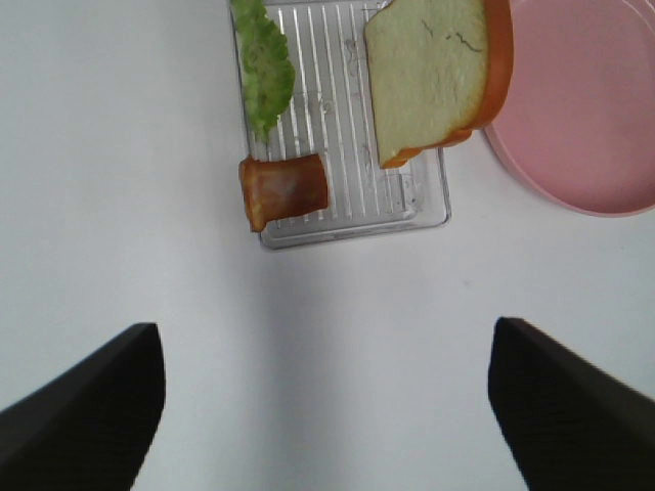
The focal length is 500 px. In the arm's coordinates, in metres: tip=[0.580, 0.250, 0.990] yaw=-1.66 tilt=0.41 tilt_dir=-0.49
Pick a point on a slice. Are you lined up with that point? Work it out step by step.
Slice: pixel (440, 53)
Going straight down, the gripper lands at: (259, 268)
Offset right in the picture ≈ 0.099 m
Offset up in the picture ≈ 0.135 m
Picture right, in the arm's axes = (cos(yaw), sin(yaw)) = (cos(-1.66), sin(-1.66)) = (-0.089, -0.996)
Picture up, in the arm's axes = (-sin(yaw), cos(yaw)) = (0.996, -0.089)
Move = offset right × picture right + offset up × picture up = 0.099 × (-0.089, -0.996) + 0.135 × (0.996, -0.089) = (0.126, -0.111) m
New position = tip + move = (0.580, 0.250) + (0.126, -0.111) = (0.706, 0.139) m
Length of the move = √(0.126² + (-0.111)²) = 0.168 m
Lined up (within 0.02 m)? 0.168 ≥ 0.02, so no
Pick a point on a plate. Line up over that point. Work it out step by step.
Plate: pixel (571, 130)
Going straight down, the gripper lands at: (259, 268)
Offset right in the picture ≈ 0.253 m
Offset up in the picture ≈ 0.115 m
Picture right, in the arm's axes = (cos(yaw), sin(yaw)) = (cos(-1.66), sin(-1.66)) = (-0.089, -0.996)
Picture up, in the arm's axes = (-sin(yaw), cos(yaw)) = (0.996, -0.089)
Move = offset right × picture right + offset up × picture up = 0.253 × (-0.089, -0.996) + 0.115 × (0.996, -0.089) = (0.092, -0.262) m
New position = tip + move = (0.580, 0.250) + (0.092, -0.262) = (0.672, -0.012) m
Length of the move = √(0.092² + (-0.262)²) = 0.278 m
Lined up before moving (within 0.02 m)? 0.278 ≥ 0.02, so no
